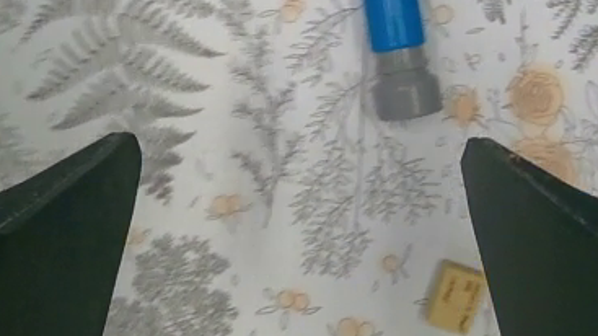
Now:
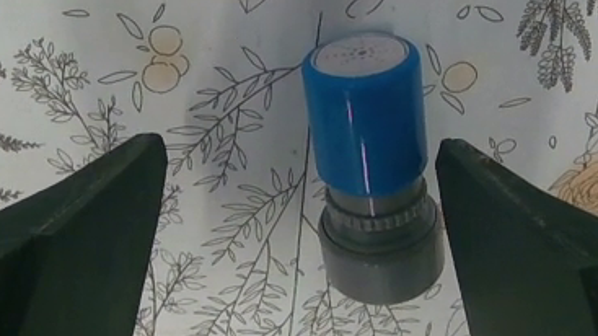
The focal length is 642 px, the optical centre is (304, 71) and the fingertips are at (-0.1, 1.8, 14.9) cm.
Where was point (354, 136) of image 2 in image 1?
[386, 14]
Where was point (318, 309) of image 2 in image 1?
[375, 182]
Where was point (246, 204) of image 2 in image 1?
[331, 96]
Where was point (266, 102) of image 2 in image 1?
[342, 28]
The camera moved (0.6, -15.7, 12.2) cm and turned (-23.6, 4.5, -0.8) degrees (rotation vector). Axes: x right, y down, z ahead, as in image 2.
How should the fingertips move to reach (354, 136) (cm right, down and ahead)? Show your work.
In image 1: (386, 14)
Lens distortion: small
Without the rotation = (386, 14) rotated by (23.6, -4.5, 0.8) degrees = (345, -278)
Shift in y = -278 - 136 = -414 px
Pixels from centre = -278 - 71 = -349 px
Depth = (focal length * move down - pixels from centre * move ahead) / shift = (642 * (-15.7) - (-349) * 12.2) / (-414) = (-10079.4 - (-4257.8)) / (-414) = -5821.6 / (-414) = 14.1 cm
Right of the camera = (x - centre x) * depth / focal length = (354 - 304) * 14.1 / 642 = 1.1 cm
Down from the camera = (y - centre y) * depth / focal length = (136 - 71) * 14.1 / 642 = 1.4 cm
Offset = (right, down, depth) - fingertips = (1.1, 1.4, 14.1) - (-0.1, 1.8, 14.9) = (1.2, -0.4, -0.8) cm
Would closing now pinch that exact spot? yes
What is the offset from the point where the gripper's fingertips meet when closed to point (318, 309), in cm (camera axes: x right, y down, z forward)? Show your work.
In image 1: (375, 182)
Lens distortion: small
Without the rotation = (375, 182) rotated by (23.6, -4.5, 0.8) degrees = (325, -86)
Shift in y = -86 - 309 = -395 px
Pixels from centre = -86 - 71 = -157 px
Depth = (focal length * move down - pixels from centre * move ahead) / shift = (642 * (-15.7) - (-157) * 12.2) / (-395) = (-10079.4 - (-1915.4)) / (-395) = -8164 / (-395) = 20.7 cm
Right of the camera = (x - centre x) * depth / focal length = (318 - 304) * 20.7 / 642 = 0.5 cm
Down from the camera = (y - centre y) * depth / focal length = (309 - 71) * 20.7 / 642 = 7.7 cm
Offset = (right, down, depth) - fingertips = (0.5, 7.7, 20.7) - (-0.1, 1.8, 14.9) = (0.6, 5.9, 5.8) cm
Would closing now pinch that exact spot? no
